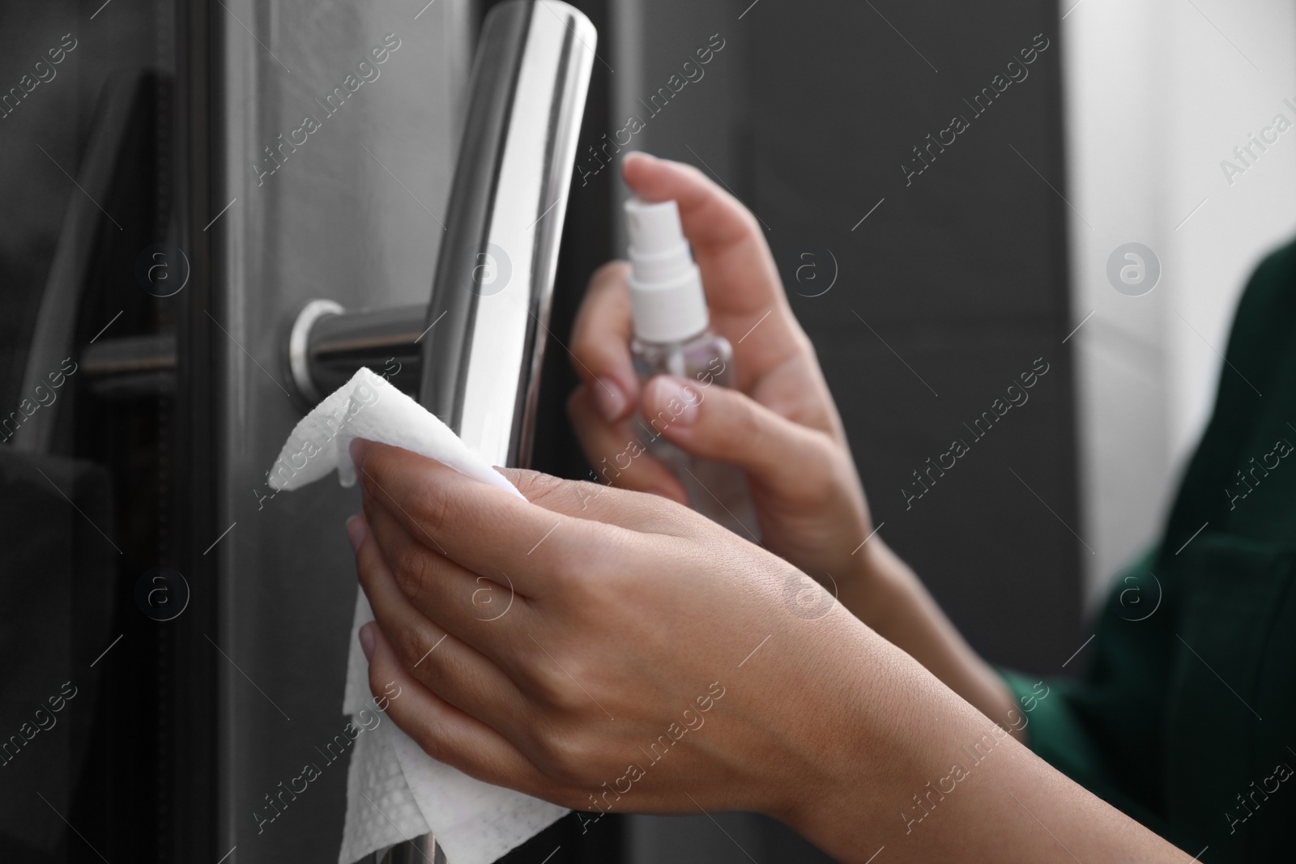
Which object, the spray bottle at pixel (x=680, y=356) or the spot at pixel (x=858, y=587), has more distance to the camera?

The spot at pixel (x=858, y=587), it's more distant.

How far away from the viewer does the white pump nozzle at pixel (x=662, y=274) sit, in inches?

Estimated at 13.6 in.

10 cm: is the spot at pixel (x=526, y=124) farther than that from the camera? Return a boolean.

true

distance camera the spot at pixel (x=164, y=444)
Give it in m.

The camera is 0.293 m from the spot at pixel (x=164, y=444).

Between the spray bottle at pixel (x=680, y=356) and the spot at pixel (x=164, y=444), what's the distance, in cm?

Just about 16.6 cm.

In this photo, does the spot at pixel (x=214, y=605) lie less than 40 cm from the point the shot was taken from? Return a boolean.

true

